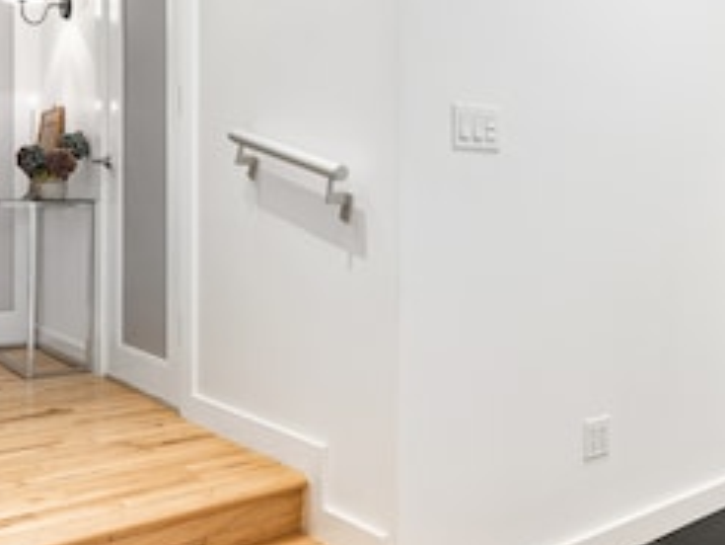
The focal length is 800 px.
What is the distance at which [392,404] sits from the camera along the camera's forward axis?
6.59 ft

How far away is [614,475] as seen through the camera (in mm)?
2476

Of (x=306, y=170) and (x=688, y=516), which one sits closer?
(x=306, y=170)

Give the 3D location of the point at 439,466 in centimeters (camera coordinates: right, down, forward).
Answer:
(21, 48, 207)

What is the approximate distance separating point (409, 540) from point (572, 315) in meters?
0.78

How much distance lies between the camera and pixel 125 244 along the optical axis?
374 centimetres

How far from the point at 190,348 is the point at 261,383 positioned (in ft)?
1.79

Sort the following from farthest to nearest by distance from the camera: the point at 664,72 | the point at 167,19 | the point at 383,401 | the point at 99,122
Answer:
1. the point at 99,122
2. the point at 167,19
3. the point at 664,72
4. the point at 383,401

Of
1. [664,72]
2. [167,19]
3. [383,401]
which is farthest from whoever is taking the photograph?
[167,19]

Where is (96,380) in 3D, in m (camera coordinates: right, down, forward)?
(-1.15, 0.46, 3.85)

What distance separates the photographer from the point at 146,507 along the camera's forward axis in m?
2.23

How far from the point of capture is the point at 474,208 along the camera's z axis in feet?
6.82

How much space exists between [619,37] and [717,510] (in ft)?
5.60

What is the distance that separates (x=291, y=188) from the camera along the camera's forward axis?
2.38 metres

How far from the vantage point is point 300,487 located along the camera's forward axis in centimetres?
238

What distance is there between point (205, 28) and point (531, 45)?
1.26 m

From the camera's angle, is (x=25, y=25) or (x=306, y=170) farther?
(x=25, y=25)

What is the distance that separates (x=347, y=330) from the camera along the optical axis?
2162 millimetres

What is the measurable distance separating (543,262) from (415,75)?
2.21 ft

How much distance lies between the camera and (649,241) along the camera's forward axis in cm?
253

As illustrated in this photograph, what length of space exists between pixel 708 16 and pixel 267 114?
5.22 ft

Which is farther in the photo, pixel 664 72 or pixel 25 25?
pixel 25 25

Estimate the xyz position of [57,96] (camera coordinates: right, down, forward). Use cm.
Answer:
(-159, -96, 446)
